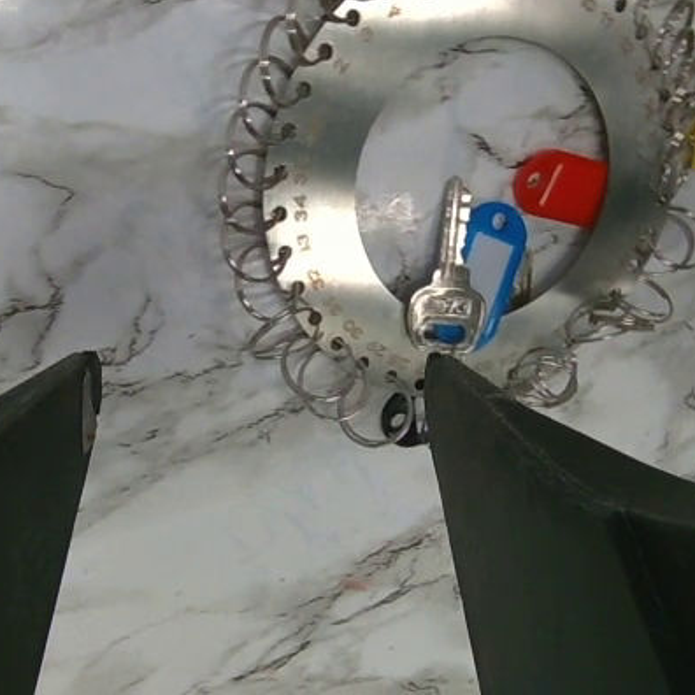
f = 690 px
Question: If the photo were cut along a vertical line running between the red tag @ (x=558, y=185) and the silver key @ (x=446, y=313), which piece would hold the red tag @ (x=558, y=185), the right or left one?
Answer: right

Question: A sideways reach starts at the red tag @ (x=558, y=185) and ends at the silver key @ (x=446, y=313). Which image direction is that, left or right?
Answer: left

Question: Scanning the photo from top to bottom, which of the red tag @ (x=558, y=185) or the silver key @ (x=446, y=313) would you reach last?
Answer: the silver key

